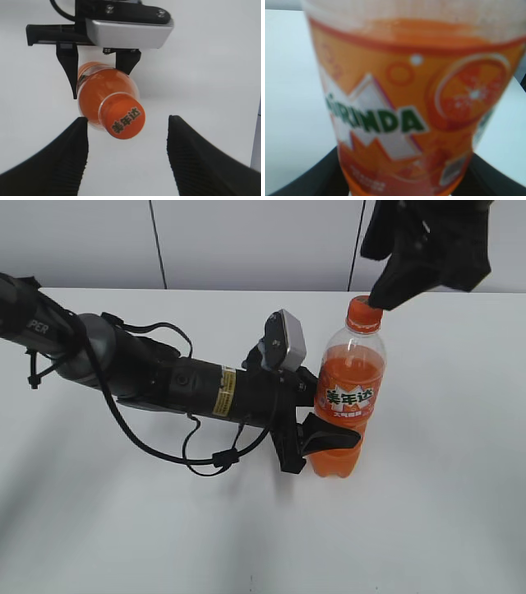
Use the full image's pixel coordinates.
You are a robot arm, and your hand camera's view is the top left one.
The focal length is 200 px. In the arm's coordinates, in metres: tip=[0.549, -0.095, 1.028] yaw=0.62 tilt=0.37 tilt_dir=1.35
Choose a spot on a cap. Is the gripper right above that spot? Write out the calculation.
Cap: at (123, 118)
Going straight down, the gripper lands at: (121, 122)
Error right in the image ~ 0.001 m
Error up in the image ~ 0.003 m
Image right, in the arm's axes = (cos(yaw), sin(yaw)) = (cos(0.62), sin(0.62)) = (0.814, 0.581)
Image up, in the arm's axes = (-sin(yaw), cos(yaw)) = (-0.581, 0.814)
Move = error right * image right + error up * image up = 0.001 * (0.814, 0.581) + 0.003 * (-0.581, 0.814) = (-0.001, 0.003) m
Goal = tip + move = (0.549, -0.095) + (-0.001, 0.003) = (0.548, -0.092) m
Distance to move = sqrt((-0.001)**2 + 0.003**2) = 0.003 m
Lined up (within 0.02 m)? 0.003 < 0.02, so yes
